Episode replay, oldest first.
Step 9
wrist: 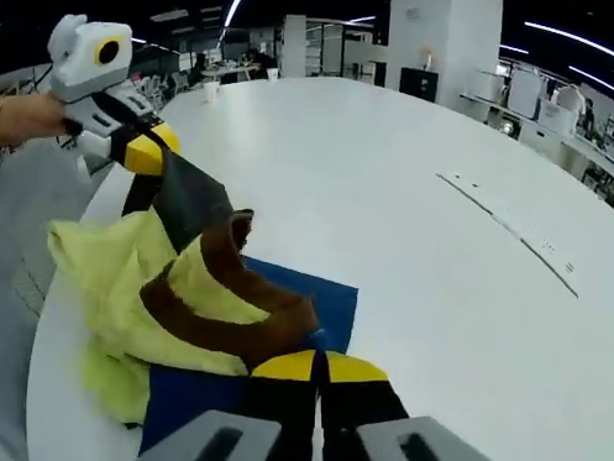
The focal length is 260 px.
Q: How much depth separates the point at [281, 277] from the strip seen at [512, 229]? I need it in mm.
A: 73
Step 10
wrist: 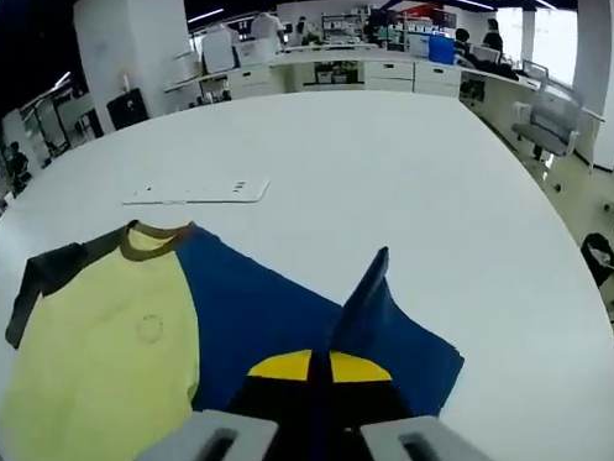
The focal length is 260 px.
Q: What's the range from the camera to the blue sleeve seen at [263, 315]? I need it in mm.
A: 213
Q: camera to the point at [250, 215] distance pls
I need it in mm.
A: 326
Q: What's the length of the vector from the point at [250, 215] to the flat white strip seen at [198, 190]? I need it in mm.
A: 128
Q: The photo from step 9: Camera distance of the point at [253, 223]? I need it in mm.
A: 272
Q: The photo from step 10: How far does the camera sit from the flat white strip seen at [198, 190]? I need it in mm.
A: 389
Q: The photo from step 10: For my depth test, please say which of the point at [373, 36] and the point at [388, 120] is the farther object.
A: point at [373, 36]
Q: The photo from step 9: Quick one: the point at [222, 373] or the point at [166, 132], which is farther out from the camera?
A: point at [166, 132]
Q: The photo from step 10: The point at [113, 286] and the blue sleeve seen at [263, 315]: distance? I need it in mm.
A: 206
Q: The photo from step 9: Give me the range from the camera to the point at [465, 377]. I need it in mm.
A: 136
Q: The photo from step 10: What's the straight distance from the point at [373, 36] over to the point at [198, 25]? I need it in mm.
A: 4039
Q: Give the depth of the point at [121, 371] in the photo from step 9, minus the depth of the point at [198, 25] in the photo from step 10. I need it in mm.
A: -4200
